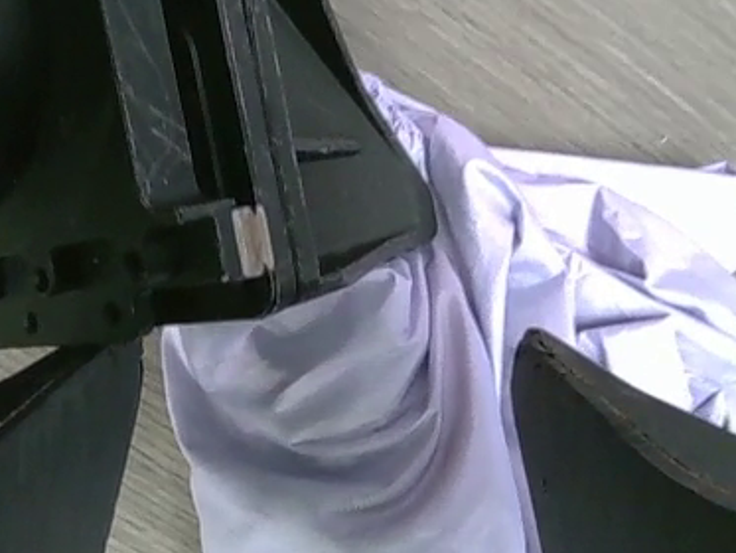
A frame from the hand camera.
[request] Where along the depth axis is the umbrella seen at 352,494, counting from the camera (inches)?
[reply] Around 6.6 in.
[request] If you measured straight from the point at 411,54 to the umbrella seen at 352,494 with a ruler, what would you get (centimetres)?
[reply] Looks like 12.5 cm.
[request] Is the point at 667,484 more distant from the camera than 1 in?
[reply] yes
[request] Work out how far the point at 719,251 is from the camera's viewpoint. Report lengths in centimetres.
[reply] Approximately 23.2 cm.
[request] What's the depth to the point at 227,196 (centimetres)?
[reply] I'd say 10.7 cm.
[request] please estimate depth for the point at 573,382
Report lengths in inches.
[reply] The point at 573,382 sits about 4.3 in away.
